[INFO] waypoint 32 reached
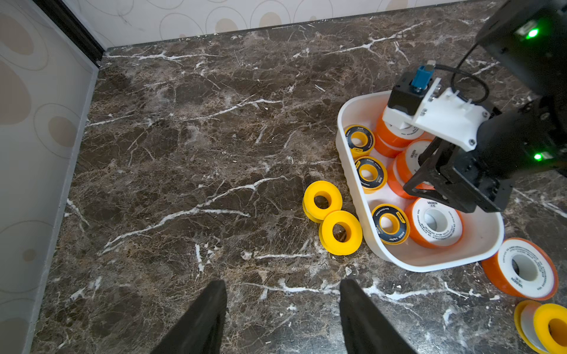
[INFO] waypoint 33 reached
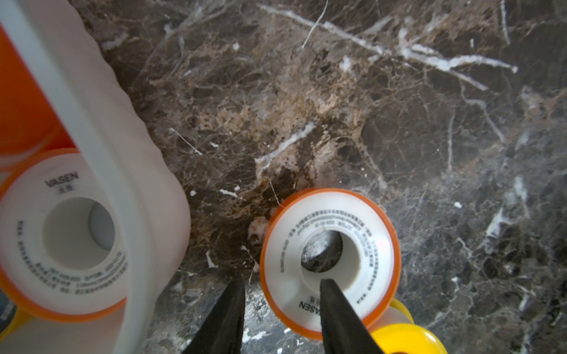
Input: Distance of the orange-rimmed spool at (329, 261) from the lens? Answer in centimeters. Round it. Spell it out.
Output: Thirteen centimetres.
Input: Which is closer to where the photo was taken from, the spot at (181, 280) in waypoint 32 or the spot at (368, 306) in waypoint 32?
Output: The spot at (368, 306) in waypoint 32.
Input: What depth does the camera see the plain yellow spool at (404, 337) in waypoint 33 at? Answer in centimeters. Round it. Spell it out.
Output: Ten centimetres.
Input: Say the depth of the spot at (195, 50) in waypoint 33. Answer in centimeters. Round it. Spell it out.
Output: Twelve centimetres.
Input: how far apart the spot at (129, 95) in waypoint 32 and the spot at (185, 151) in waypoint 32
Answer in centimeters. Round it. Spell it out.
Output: Nineteen centimetres.
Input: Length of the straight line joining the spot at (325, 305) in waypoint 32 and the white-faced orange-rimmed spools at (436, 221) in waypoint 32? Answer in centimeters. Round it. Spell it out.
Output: Twenty centimetres.
